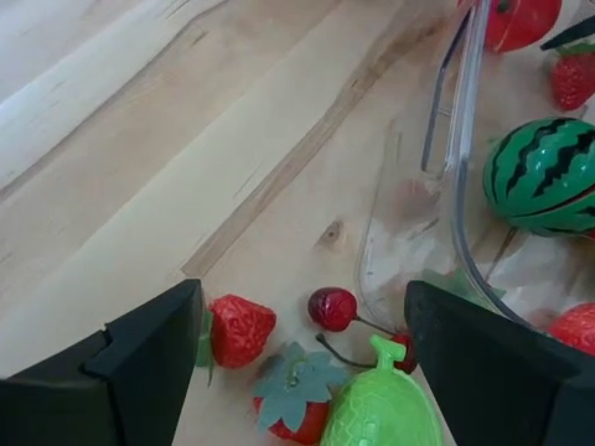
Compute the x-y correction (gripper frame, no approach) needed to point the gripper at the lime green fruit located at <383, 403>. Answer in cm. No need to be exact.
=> right by 4, then down by 7
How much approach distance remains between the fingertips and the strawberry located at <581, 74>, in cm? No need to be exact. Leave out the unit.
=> 18
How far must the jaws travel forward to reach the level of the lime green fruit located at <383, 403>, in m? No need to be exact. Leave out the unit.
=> 0.03
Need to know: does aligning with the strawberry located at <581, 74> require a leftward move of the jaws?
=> No.
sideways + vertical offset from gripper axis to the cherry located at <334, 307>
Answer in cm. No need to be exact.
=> right by 2, then down by 4
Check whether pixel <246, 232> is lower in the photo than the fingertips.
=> No.
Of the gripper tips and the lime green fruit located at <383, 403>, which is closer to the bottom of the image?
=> The lime green fruit located at <383, 403>.
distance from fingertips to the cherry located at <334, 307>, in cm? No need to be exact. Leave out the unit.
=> 8
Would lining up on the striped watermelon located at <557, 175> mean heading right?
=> Yes.
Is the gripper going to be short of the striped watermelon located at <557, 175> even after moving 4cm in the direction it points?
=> Yes.
